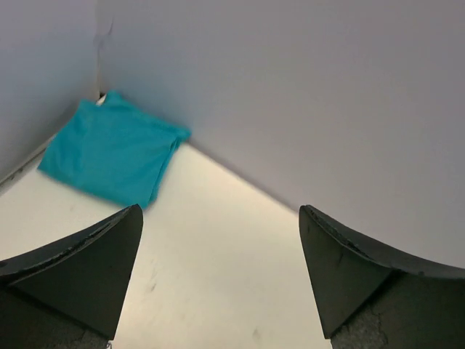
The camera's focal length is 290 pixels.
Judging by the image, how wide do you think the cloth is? About 18.8 centimeters
